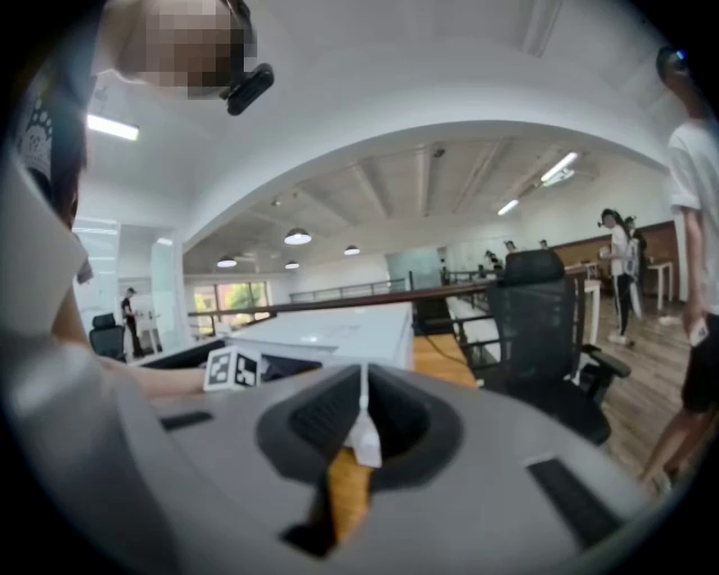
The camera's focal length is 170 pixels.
**Going by depth from the camera, is pixel (223, 274) the nearer one relative to pixel (290, 321)?**
No

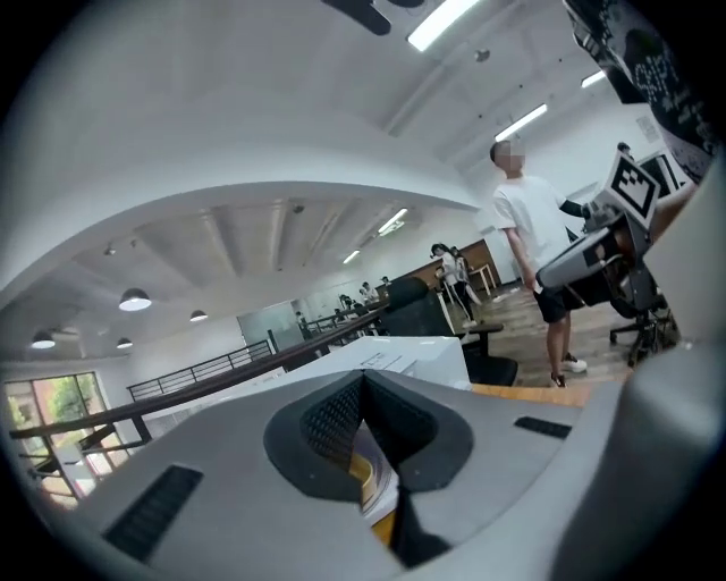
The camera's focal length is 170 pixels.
**Going by depth from the camera, is pixel (379, 275) the nearer one relative to pixel (473, 215)?**
No

